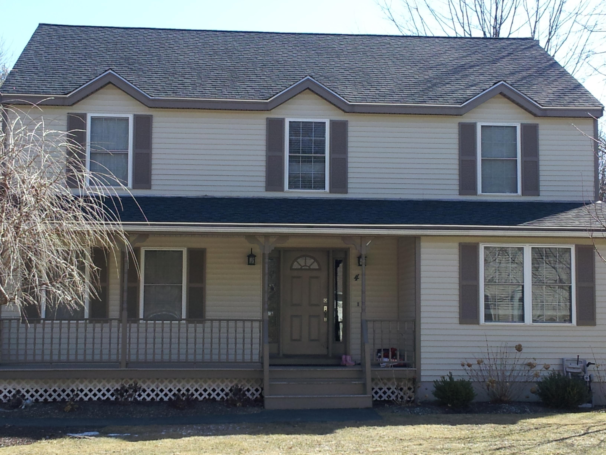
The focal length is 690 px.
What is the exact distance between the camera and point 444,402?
11562 mm

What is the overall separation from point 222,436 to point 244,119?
6583 mm

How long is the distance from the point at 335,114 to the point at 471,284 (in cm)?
430

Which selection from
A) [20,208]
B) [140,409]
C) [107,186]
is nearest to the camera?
[20,208]

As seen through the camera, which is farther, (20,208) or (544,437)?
(544,437)

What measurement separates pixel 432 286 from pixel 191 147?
17.5ft

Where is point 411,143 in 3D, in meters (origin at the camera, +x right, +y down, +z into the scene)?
(2.18, -1.69, 13.90)

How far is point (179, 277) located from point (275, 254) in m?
1.95

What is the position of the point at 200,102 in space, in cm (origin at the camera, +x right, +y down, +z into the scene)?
(-199, -244, 1353)

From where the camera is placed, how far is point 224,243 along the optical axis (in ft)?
43.9

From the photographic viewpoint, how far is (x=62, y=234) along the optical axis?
813 centimetres

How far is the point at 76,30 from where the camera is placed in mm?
16047

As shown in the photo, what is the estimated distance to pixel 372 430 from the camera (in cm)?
979

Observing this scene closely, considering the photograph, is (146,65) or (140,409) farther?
(146,65)

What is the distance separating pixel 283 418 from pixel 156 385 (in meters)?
2.64

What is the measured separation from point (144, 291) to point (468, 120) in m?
7.23

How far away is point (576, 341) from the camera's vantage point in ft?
40.2

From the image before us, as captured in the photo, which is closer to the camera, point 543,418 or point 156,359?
point 543,418

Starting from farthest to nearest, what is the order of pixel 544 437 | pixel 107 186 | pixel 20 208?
pixel 107 186, pixel 544 437, pixel 20 208

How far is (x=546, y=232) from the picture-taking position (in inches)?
472

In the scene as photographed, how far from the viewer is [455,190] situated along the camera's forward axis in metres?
13.7

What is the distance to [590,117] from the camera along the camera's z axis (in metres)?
14.0

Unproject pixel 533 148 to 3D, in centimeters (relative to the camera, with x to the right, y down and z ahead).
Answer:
(461, -157, 1383)
